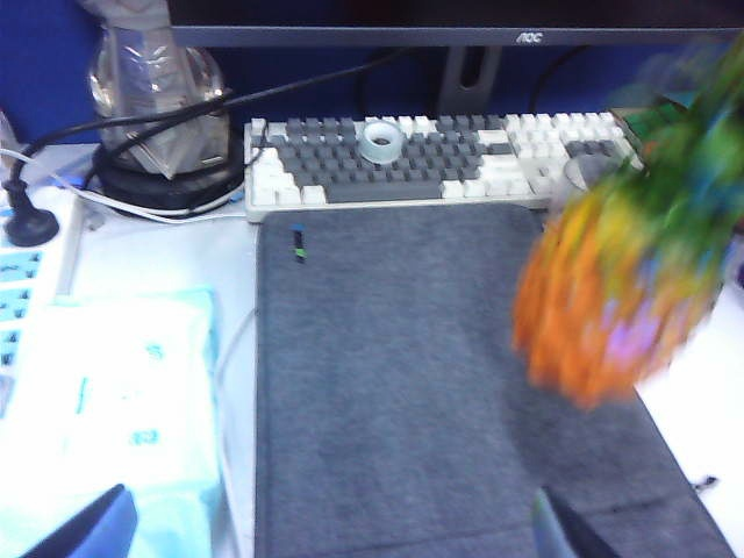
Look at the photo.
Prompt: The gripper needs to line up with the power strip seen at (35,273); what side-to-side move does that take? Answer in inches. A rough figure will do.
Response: left: 10 in

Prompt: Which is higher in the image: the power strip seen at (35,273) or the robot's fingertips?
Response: the power strip seen at (35,273)

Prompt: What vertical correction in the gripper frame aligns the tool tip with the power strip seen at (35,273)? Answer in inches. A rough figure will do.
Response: down: 5 in

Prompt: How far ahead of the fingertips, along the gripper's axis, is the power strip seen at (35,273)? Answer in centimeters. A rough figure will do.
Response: ~29 cm

